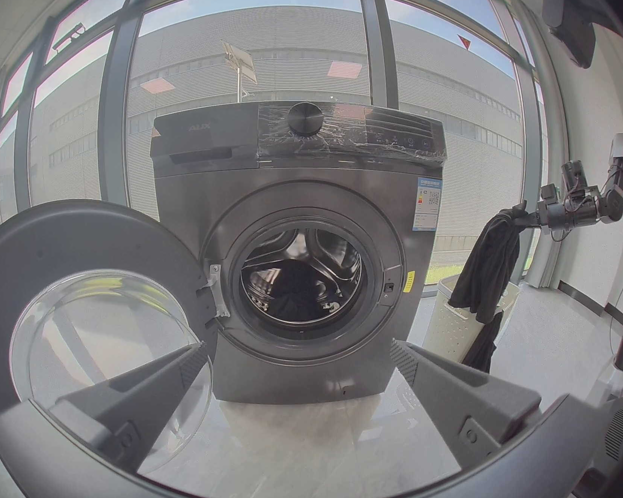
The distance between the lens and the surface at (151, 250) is 22.6 centimetres.
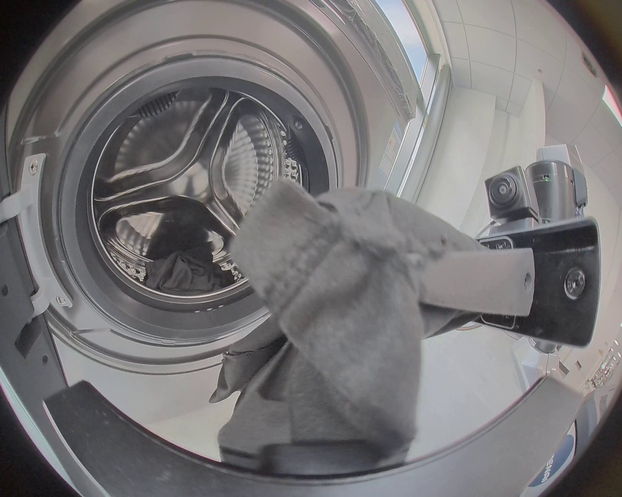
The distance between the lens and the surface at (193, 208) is 34.8 centimetres.
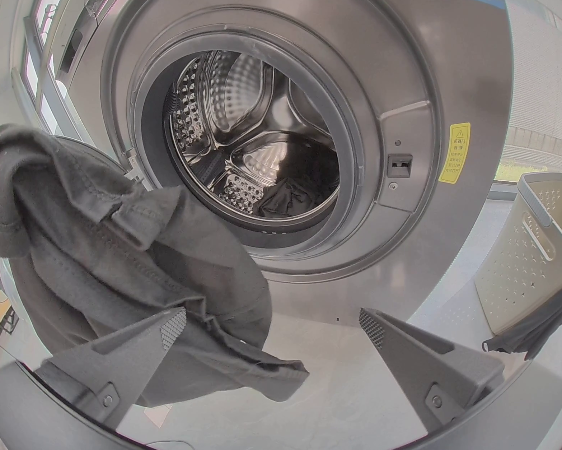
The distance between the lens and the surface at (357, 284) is 28.1 centimetres.
